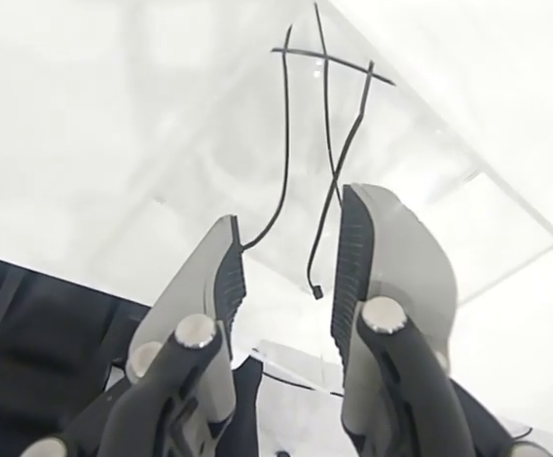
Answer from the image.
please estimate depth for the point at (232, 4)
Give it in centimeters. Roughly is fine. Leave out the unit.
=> 12
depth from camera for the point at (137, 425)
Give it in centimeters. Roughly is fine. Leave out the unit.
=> 7
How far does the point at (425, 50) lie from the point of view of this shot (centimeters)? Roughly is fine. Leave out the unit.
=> 13
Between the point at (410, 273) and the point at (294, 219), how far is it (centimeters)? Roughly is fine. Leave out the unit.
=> 8
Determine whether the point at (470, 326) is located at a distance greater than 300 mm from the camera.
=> No.
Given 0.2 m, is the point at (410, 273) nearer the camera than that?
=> Yes.
